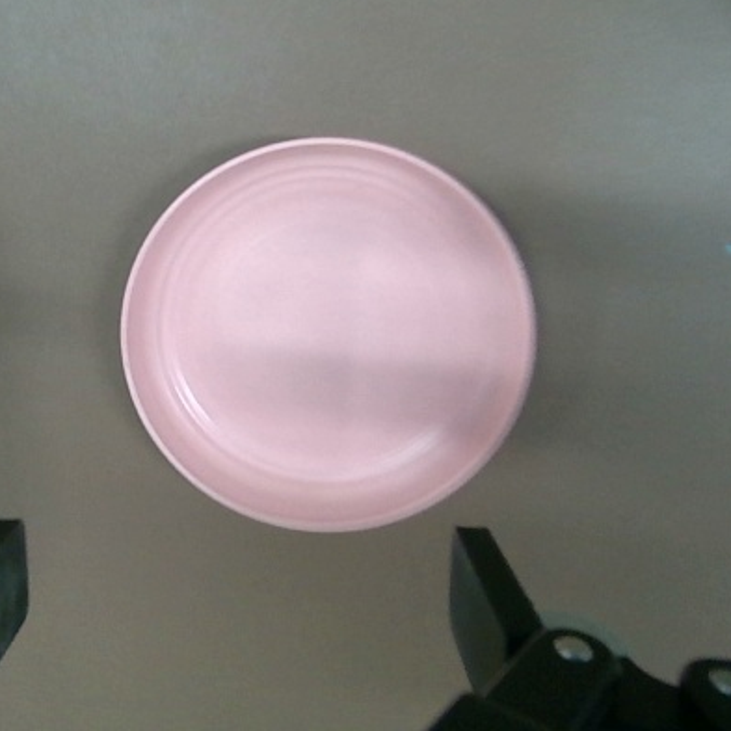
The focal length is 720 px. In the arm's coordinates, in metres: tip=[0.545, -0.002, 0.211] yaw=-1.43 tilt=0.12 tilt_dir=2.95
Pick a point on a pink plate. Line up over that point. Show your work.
Pink plate: pixel (330, 322)
Where the gripper would land: (280, 331)
Gap right in the picture ≈ 0.026 m
Gap up in the picture ≈ 0.003 m
Picture right, in the arm's axes = (cos(yaw), sin(yaw)) = (cos(-1.43), sin(-1.43)) = (0.140, -0.990)
Picture up, in the arm's axes = (-sin(yaw), cos(yaw)) = (0.990, 0.140)
Move = gap right × picture right + gap up × picture up = 0.026 × (0.140, -0.990) + 0.003 × (0.990, 0.140) = (0.007, -0.025) m
Target = tip + move = (0.545, -0.002) + (0.007, -0.025) = (0.552, -0.027) m
Distance to move = √(0.007² + (-0.025)²) = 0.026 m
Lined up before the move (within 0.02 m)? 0.026 ≥ 0.02, so no
